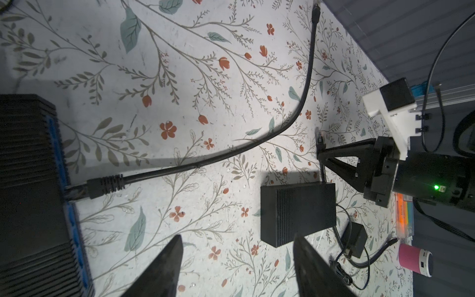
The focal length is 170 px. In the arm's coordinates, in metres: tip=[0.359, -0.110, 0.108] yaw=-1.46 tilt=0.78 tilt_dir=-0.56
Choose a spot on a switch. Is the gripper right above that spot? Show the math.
Switch: pixel (298, 211)
Spot straight below the gripper: (187, 211)
Error right in the image ≈ 0.143 m
Error up in the image ≈ -0.013 m
Image right, in the arm's axes = (cos(yaw), sin(yaw)) = (cos(-1.46), sin(-1.46)) = (0.111, -0.994)
Image up, in the arm's axes = (-sin(yaw), cos(yaw)) = (0.994, 0.111)
Move = error right * image right + error up * image up = 0.143 * (0.111, -0.994) + (-0.013) * (0.994, 0.111) = (0.003, -0.144) m
New position = tip + move = (0.359, -0.110) + (0.003, -0.144) = (0.362, -0.254) m
Length of the move = sqrt(0.003^2 + (-0.144)^2) = 0.144 m
Lined up (within 0.02 m)? 0.144 >= 0.02, so no
